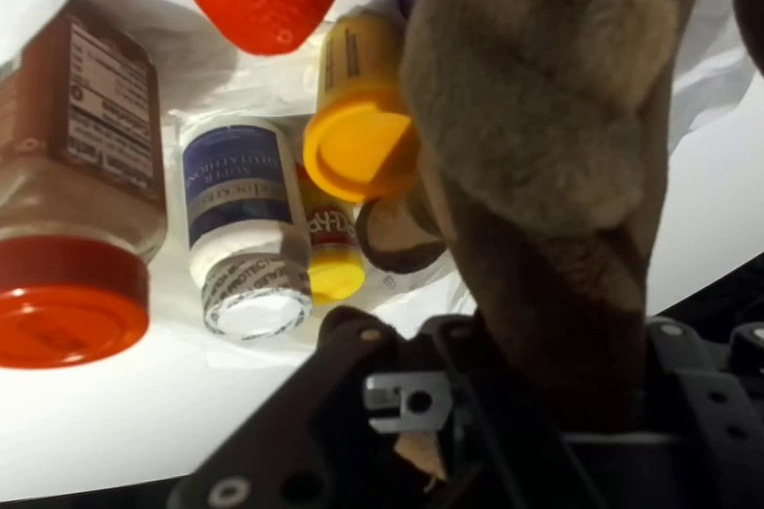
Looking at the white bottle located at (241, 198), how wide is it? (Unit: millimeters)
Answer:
43
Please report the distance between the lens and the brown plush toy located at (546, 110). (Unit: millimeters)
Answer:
103
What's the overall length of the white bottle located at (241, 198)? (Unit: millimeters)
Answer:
90
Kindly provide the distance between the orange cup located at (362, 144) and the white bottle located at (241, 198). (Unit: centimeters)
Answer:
5.4
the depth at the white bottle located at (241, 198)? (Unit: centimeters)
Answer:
21.8
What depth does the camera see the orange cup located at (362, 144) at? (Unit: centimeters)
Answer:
19.9
